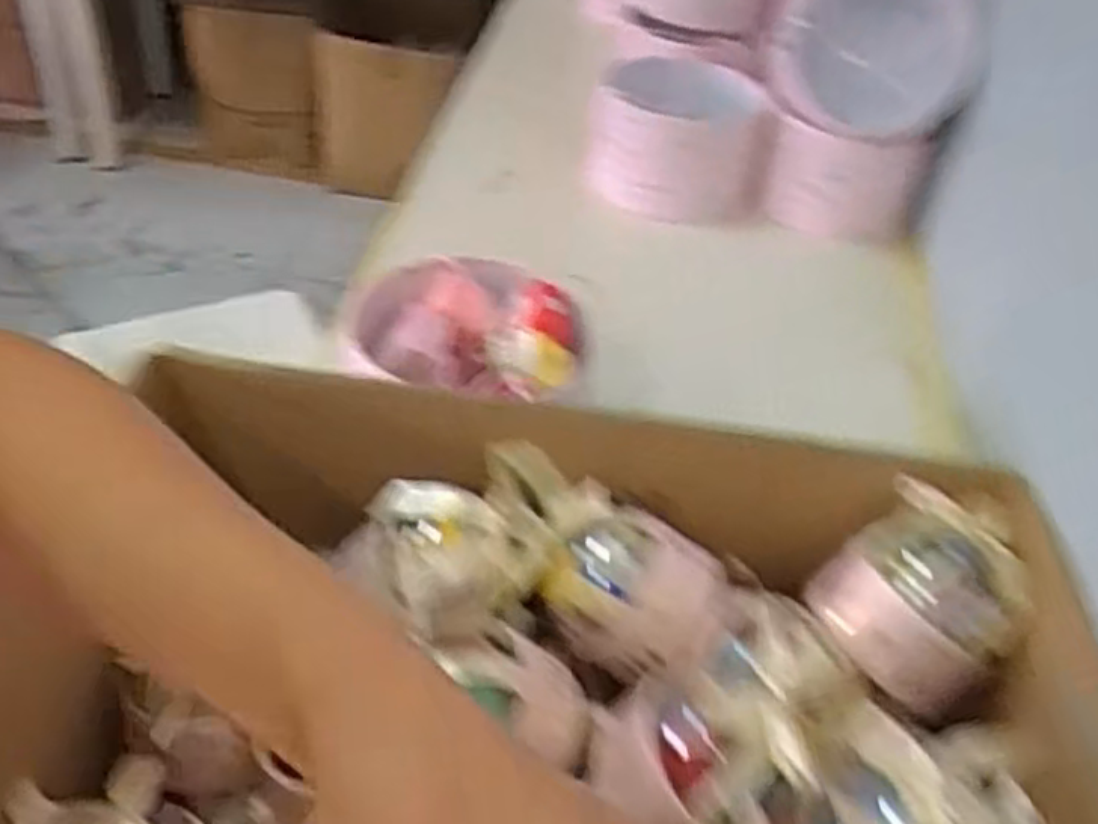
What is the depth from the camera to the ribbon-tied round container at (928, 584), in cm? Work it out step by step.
Opposite edges: (995, 507), (858, 668)
True size across the view: about 10.7 cm
Size in the image = sqrt((995 - 858)^2 + (668 - 507)^2) = 211 px
Focal length: about 1020 px
Depth = focal length * true size / size in the image = 1020 * 10.7 / 211 = 51.7 cm
